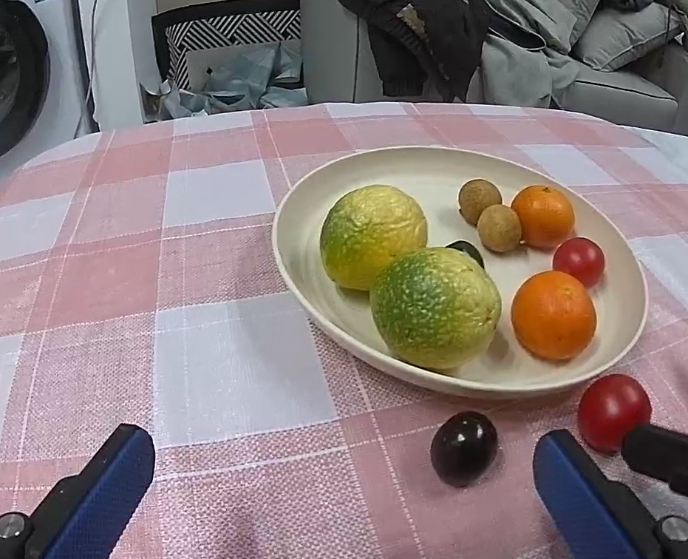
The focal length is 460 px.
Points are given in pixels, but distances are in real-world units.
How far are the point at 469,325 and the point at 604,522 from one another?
92mm

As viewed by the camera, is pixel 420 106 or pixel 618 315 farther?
pixel 420 106

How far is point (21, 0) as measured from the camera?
0.711m

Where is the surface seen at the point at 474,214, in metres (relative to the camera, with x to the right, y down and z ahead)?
(0.075, -0.038, 0.254)

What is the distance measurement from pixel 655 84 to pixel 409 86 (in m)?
1.073

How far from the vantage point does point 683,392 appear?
176mm

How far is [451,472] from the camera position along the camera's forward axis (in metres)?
0.141

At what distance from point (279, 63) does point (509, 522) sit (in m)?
1.645

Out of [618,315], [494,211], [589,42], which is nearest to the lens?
[618,315]

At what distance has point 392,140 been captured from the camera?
36.3 cm

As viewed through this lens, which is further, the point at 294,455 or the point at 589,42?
the point at 589,42

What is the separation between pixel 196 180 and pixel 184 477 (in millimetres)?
218

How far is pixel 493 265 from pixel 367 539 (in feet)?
0.520

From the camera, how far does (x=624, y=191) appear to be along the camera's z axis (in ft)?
1.089

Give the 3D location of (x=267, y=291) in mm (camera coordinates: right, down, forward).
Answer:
(-37, 6, 221)

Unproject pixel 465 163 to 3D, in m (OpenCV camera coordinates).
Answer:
(0.082, -0.078, 0.292)

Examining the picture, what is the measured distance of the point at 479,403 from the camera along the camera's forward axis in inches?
6.87

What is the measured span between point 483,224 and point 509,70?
928mm

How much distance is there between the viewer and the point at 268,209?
0.277m

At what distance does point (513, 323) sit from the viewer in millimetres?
189

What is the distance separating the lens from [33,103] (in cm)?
86.2

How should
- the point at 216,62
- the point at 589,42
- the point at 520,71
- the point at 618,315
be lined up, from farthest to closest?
the point at 216,62 > the point at 589,42 > the point at 520,71 > the point at 618,315
